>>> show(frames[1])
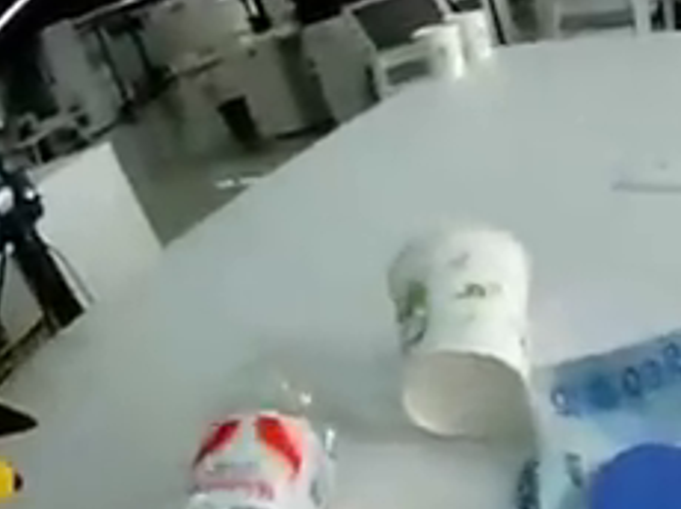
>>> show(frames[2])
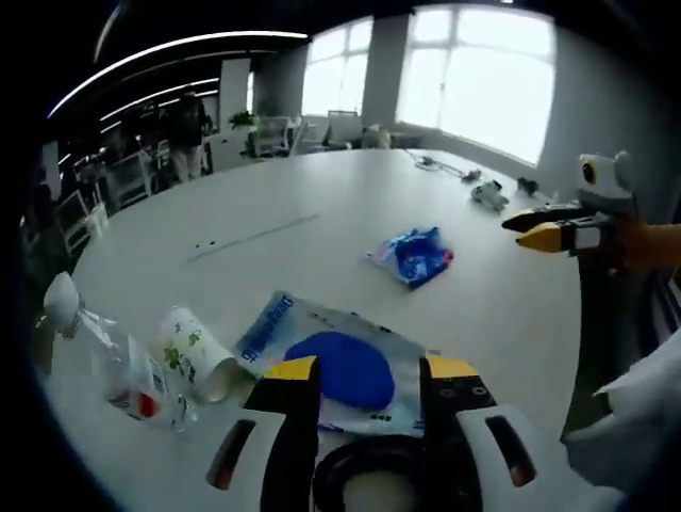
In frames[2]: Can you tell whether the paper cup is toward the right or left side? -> Left
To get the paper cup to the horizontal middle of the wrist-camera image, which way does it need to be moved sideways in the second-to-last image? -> Left
